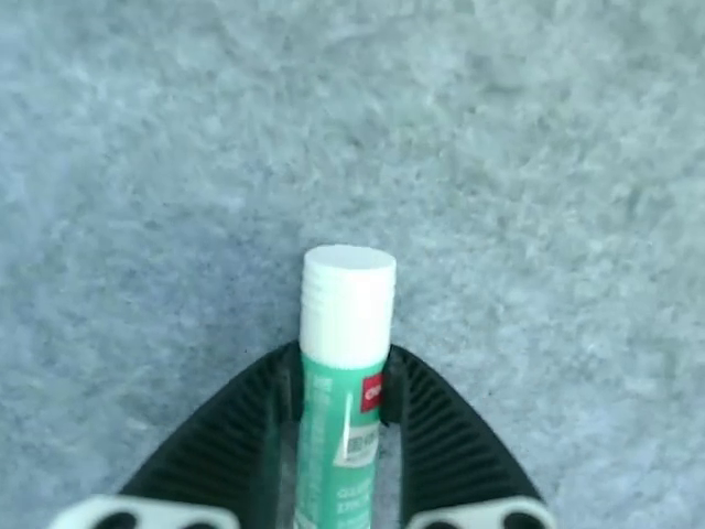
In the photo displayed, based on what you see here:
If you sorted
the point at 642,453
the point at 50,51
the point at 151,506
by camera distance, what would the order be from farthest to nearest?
the point at 642,453 → the point at 50,51 → the point at 151,506

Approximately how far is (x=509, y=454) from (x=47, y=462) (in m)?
0.12

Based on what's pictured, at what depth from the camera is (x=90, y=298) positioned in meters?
0.12

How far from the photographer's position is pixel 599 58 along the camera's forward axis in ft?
0.33

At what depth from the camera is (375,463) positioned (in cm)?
11.8

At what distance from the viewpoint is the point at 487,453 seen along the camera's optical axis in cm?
8.9

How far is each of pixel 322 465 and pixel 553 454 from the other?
0.06 meters

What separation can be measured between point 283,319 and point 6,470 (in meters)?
0.09

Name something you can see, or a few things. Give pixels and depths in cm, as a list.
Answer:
- glue stick (347, 332): 10.4 cm

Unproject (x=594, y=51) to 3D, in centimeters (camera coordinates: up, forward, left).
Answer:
(4.3, 10.0, -4.6)

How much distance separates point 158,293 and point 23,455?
0.07 metres

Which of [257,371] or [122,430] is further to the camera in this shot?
[122,430]

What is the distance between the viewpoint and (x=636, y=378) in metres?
0.12

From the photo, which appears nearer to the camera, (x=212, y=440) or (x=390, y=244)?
(x=212, y=440)

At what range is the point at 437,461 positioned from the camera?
0.09 m

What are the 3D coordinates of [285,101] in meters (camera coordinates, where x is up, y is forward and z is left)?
(0.034, 0.104, 0.017)

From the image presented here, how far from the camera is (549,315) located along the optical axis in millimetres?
119

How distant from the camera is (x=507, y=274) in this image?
116mm
